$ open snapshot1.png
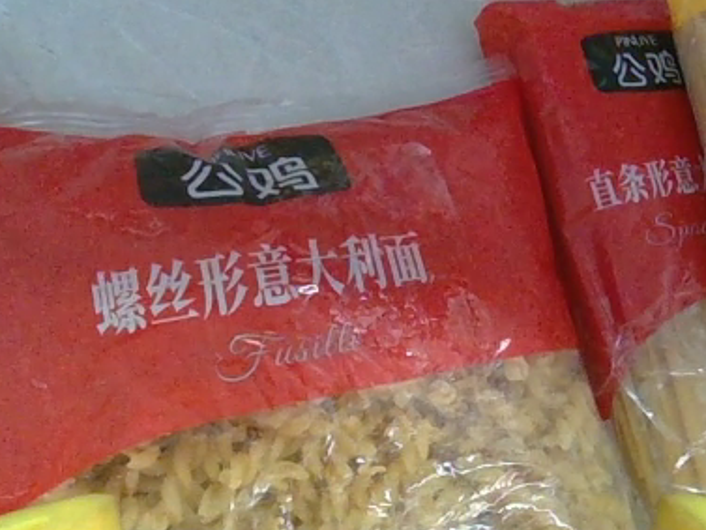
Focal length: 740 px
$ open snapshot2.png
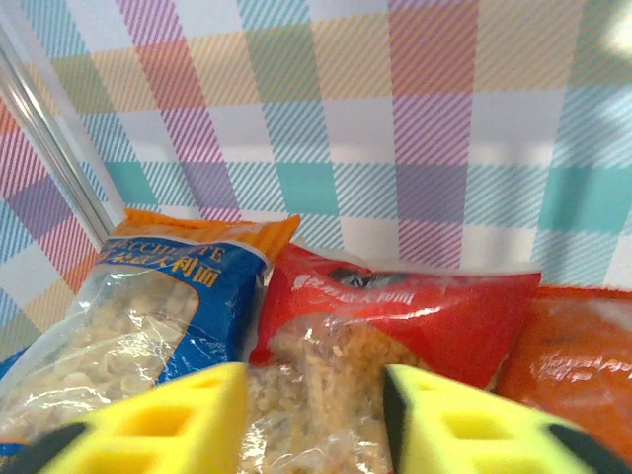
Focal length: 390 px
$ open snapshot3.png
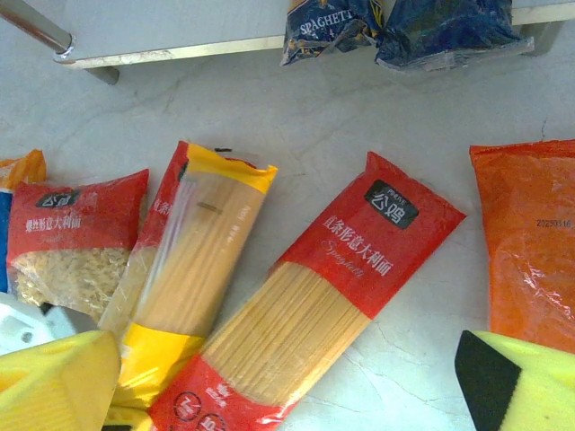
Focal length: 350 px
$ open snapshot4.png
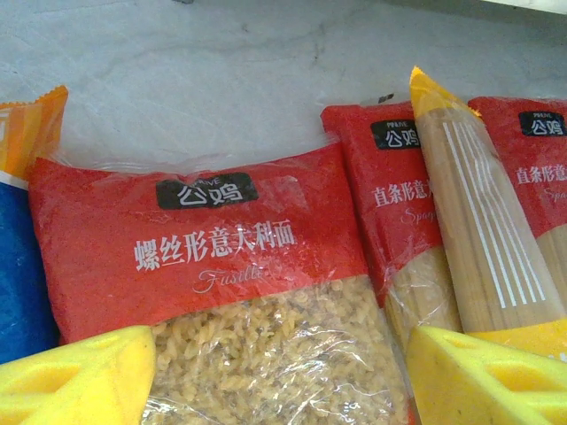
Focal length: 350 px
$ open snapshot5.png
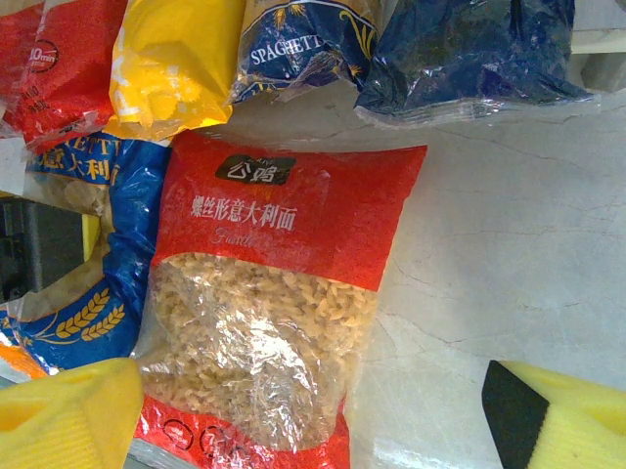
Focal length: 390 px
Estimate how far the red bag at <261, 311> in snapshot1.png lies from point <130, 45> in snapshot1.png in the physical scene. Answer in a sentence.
Going straight from point <130, 45> in snapshot1.png to the red bag at <261, 311> in snapshot1.png covers 11.2 centimetres.
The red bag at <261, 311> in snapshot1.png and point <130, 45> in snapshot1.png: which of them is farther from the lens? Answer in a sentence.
Of the red bag at <261, 311> in snapshot1.png and point <130, 45> in snapshot1.png, the camera is farther from point <130, 45> in snapshot1.png.
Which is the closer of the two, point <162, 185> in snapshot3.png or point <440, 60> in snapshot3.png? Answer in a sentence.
Measured from the camera, the closer of point <162, 185> in snapshot3.png and point <440, 60> in snapshot3.png is point <440, 60> in snapshot3.png.
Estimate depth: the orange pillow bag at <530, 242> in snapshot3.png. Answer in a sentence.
The orange pillow bag at <530, 242> in snapshot3.png is at a depth of 21.4 centimetres.
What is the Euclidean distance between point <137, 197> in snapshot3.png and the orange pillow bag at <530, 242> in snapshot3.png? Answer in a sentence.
The distance from point <137, 197> in snapshot3.png to the orange pillow bag at <530, 242> in snapshot3.png is 34.4 centimetres.
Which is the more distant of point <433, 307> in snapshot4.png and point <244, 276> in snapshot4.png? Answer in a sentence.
Between point <244, 276> in snapshot4.png and point <433, 307> in snapshot4.png, the one that lies farther from the camera is point <433, 307> in snapshot4.png.
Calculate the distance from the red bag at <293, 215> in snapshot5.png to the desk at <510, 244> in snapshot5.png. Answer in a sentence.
The desk at <510, 244> in snapshot5.png lies at a distance from the red bag at <293, 215> in snapshot5.png of about 12.0 centimetres.
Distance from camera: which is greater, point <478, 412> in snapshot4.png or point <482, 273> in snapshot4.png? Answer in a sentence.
Given point <478, 412> in snapshot4.png and point <482, 273> in snapshot4.png, the farther one from the lens is point <482, 273> in snapshot4.png.
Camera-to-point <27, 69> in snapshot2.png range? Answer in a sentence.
Point <27, 69> in snapshot2.png lies at roughly 62.5 centimetres from the camera.
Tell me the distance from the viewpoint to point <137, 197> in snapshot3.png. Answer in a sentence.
Measured from the camera, point <137, 197> in snapshot3.png is 37.1 centimetres away.
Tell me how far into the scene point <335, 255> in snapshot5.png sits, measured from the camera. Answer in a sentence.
The camera sees point <335, 255> in snapshot5.png at a depth of 20.2 centimetres.
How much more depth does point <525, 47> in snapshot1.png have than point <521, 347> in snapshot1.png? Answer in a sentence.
The range offset of point <525, 47> in snapshot1.png beyond point <521, 347> in snapshot1.png is 4.1 centimetres.
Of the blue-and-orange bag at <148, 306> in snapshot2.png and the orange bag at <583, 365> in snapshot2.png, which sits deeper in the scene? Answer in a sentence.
Between the blue-and-orange bag at <148, 306> in snapshot2.png and the orange bag at <583, 365> in snapshot2.png, the more distant from the lens is the blue-and-orange bag.
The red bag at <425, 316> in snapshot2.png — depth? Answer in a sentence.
The red bag at <425, 316> in snapshot2.png sits 20.6 centimetres from the camera.
